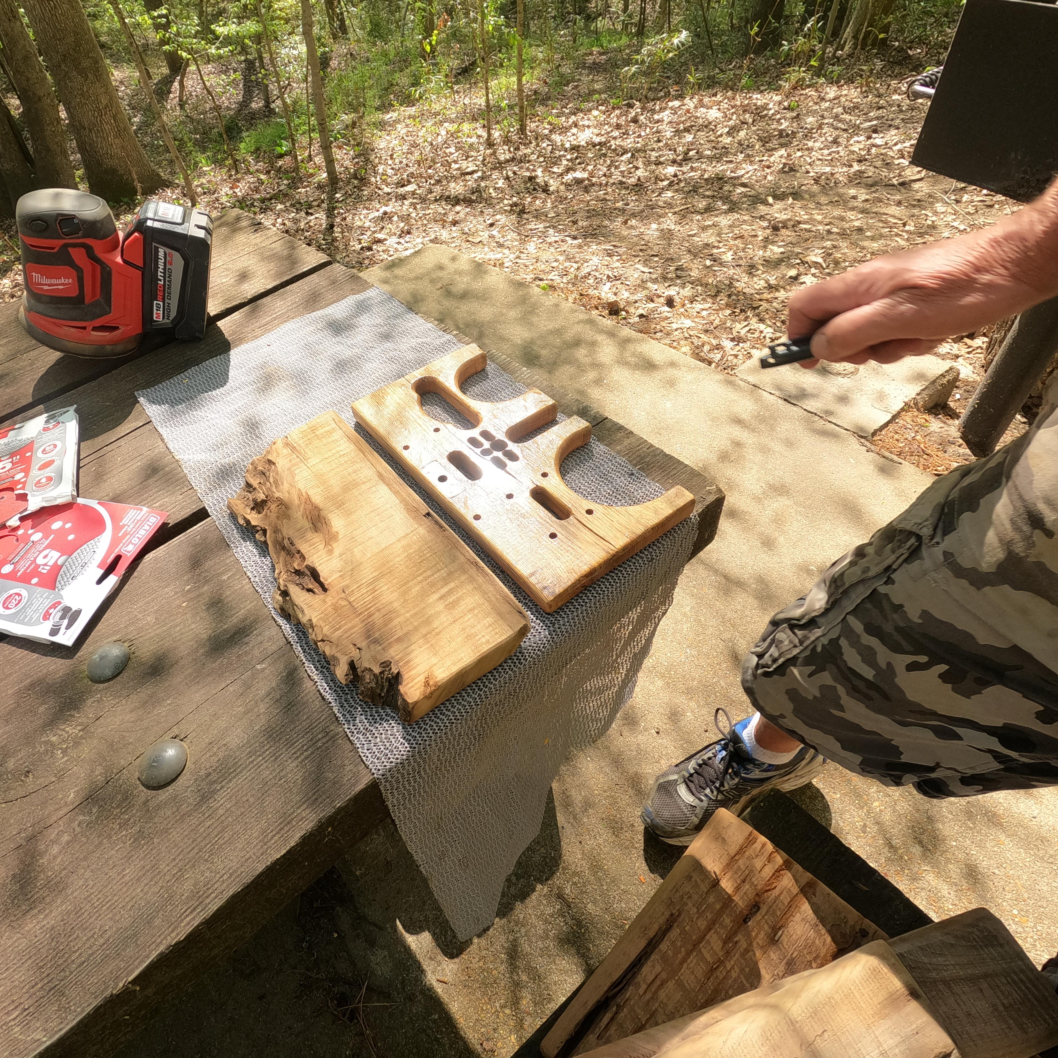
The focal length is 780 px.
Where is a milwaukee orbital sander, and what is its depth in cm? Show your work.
Location: (111, 272)
Edges: (22, 264), (207, 282)
Size in the image = sqrt((207 - 22)^2 + (282 - 264)^2) = 186 px
Real size ≈ 19.2 cm
Depth = focal length * real size / size in the image = 780 * 19.2 / 186 = 80.5 cm
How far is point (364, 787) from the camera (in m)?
0.525
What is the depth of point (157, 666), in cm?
58.7
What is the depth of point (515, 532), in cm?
62.3
